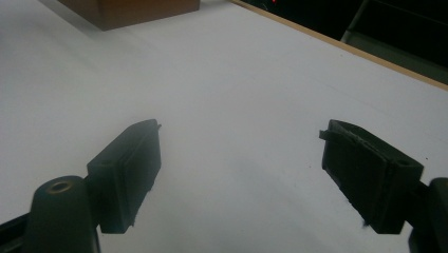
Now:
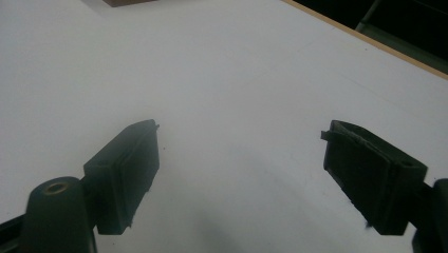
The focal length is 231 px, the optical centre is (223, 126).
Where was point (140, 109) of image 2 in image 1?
[125, 119]
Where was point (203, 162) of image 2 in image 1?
[182, 163]
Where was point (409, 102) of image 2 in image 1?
[380, 102]
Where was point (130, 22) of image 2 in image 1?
[118, 42]
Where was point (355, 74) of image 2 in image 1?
[330, 78]
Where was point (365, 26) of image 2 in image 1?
[351, 34]
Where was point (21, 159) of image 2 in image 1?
[18, 167]
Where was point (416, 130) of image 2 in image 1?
[386, 126]
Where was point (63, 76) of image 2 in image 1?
[57, 93]
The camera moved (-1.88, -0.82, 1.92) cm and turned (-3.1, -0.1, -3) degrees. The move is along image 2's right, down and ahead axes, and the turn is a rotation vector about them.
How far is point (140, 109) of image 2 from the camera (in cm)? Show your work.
In image 1: (125, 119)
Lens distortion: small
Corrected for the turn = (125, 119) rotated by (3.1, 0.1, 3) degrees = (126, 101)
Shift in x = 126 - 140 = -14 px
Pixels from centre = 126 - 223 = -97 px
Depth = (focal length * move right - pixels from centre * move ahead) / shift = (231 * (-1.88) - (-97) * 1.92) / (-14) = (-434.28 - (-186.24)) / (-14) = -248.04 / (-14) = 17.7 cm
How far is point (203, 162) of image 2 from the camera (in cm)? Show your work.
In image 1: (182, 163)
Lens distortion: small
Corrected for the turn = (182, 163) rotated by (3.1, 0.1, 3) degrees = (181, 148)
Shift in x = 181 - 203 = -22 px
Pixels from centre = 181 - 223 = -42 px
Depth = (focal length * move right - pixels from centre * move ahead) / shift = (231 * (-1.88) - (-42) * 1.92) / (-22) = (-434.28 - (-80.64)) / (-22) = -353.64 / (-22) = 16.1 cm
